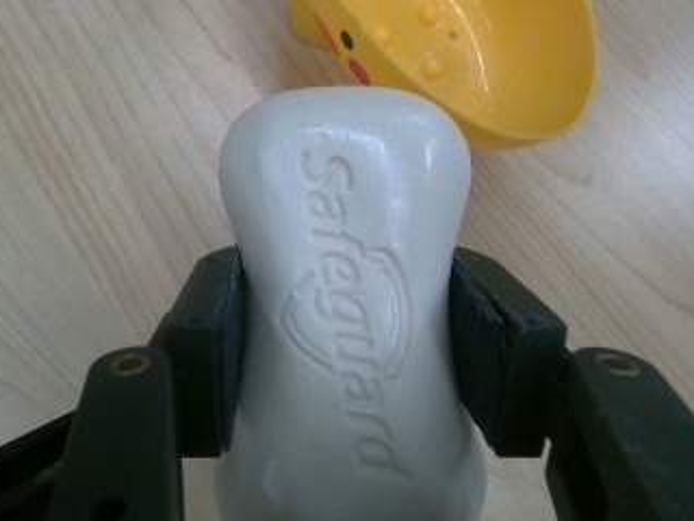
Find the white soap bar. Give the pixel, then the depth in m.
(345,294), 0.08 metres

